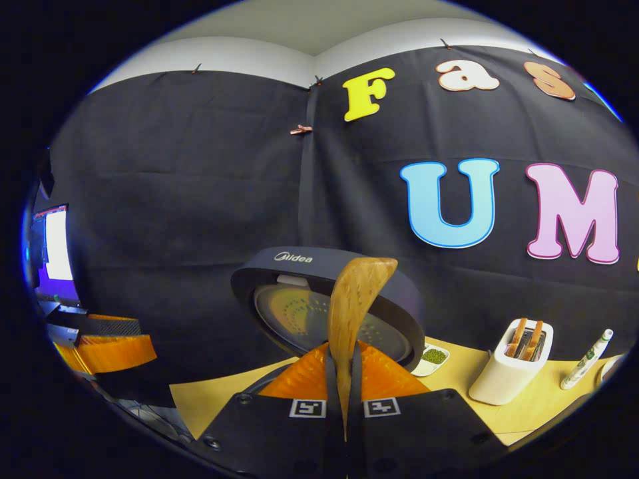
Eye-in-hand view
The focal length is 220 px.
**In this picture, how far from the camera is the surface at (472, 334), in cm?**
Approximately 51.8 cm.

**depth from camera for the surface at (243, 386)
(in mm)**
Maybe 375 mm.

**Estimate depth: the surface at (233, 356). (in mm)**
969 mm.

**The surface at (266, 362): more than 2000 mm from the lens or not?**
No.

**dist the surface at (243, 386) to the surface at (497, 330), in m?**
0.774 m or so.

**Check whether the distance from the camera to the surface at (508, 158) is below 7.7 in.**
No.

